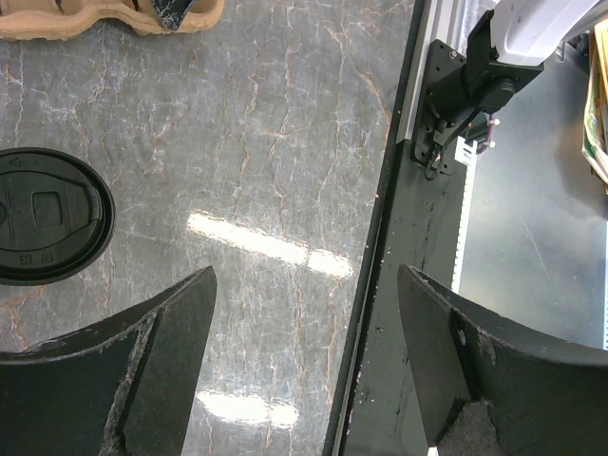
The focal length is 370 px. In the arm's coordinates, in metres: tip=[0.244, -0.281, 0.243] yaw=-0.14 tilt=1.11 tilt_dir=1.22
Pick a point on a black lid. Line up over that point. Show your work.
Black lid: pixel (58, 211)
Spot straight below the gripper: (212, 290)
Offset right in the picture: about -0.113 m
Offset up in the picture: about 0.044 m
Picture right, in the arm's axes = (cos(yaw), sin(yaw)) = (cos(-0.14), sin(-0.14)) = (0.990, -0.140)
Picture up, in the arm's axes = (-sin(yaw), cos(yaw)) = (0.140, 0.990)
Move = offset right * picture right + offset up * picture up = -0.113 * (0.990, -0.140) + 0.044 * (0.140, 0.990) = (-0.106, 0.059) m
Target = tip + move = (0.244, -0.281) + (-0.106, 0.059) = (0.138, -0.222) m
Length of the move = sqrt((-0.106)^2 + 0.059^2) = 0.121 m
Already lined up (within 0.02 m)? 0.121 >= 0.02, so no
